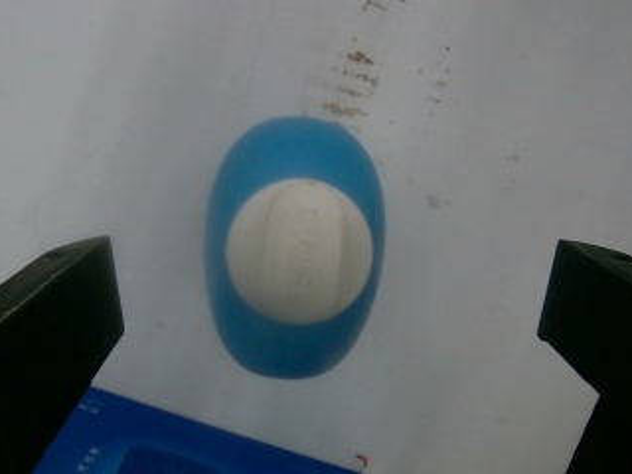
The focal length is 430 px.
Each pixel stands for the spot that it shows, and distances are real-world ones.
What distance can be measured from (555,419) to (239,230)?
0.32 meters

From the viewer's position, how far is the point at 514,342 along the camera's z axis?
30.6cm

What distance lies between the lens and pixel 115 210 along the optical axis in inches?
10.72

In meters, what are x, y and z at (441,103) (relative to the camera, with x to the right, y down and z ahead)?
(0.080, -0.086, 0.282)

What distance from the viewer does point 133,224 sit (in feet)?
0.90

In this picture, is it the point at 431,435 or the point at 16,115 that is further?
the point at 431,435

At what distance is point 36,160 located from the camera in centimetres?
26.4

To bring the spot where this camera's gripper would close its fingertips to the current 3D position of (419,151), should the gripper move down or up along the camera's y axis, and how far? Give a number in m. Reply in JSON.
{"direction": "up", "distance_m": 0.064}

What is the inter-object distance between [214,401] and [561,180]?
278 millimetres

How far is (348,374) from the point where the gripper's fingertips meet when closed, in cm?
20.5

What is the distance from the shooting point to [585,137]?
0.29 m

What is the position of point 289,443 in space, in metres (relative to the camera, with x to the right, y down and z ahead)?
(-0.019, 0.145, 0.300)

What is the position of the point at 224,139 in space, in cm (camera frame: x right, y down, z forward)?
(-6.0, -6.3, 27.3)

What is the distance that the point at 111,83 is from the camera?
0.26 meters

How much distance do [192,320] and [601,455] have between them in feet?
1.01

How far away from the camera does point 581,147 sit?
0.964ft

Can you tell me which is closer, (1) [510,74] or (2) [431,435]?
(1) [510,74]

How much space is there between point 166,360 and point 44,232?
11.8 cm

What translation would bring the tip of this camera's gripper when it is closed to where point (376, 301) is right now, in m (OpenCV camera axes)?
(0.038, 0.036, 0.180)

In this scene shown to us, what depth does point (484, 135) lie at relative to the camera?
0.29 metres

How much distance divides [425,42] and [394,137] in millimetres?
62

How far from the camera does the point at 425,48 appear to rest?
0.28 metres

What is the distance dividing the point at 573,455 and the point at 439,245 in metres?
0.18

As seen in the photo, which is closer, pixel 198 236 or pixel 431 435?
pixel 198 236

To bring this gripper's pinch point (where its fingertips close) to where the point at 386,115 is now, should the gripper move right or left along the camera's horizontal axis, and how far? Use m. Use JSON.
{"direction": "right", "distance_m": 0.043}
